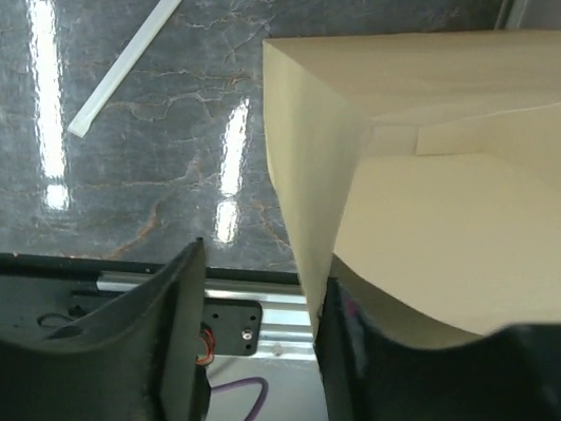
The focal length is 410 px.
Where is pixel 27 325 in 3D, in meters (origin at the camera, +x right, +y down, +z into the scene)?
(-0.265, 0.121, 0.423)

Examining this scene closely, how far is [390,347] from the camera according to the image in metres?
0.06

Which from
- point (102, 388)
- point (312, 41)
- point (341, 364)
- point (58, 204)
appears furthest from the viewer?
point (58, 204)

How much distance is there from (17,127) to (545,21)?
0.46 meters

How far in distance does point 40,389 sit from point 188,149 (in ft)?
1.09

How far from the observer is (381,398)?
0.07 metres

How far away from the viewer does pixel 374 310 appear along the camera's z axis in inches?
3.45

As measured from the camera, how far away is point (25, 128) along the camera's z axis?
34.0cm

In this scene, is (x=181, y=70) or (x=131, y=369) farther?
(x=181, y=70)

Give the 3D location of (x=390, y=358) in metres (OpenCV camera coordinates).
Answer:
(0.016, 0.022, 0.063)

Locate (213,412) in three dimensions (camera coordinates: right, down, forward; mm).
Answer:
(-83, 248, 512)

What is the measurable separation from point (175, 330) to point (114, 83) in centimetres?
28.9

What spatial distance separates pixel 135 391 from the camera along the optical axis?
7.1 cm

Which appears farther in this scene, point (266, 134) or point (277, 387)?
point (277, 387)

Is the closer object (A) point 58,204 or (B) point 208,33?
(B) point 208,33

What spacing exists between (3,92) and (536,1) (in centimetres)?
45.4

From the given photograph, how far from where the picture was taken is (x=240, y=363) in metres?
0.48

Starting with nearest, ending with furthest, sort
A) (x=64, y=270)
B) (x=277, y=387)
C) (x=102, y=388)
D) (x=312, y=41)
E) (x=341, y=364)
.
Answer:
(x=102, y=388) < (x=341, y=364) < (x=312, y=41) < (x=64, y=270) < (x=277, y=387)

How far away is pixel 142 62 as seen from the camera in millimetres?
330

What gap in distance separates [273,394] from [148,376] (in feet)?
1.56

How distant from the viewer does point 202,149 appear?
368 millimetres

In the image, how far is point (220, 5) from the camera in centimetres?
32.0

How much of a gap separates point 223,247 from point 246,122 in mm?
129
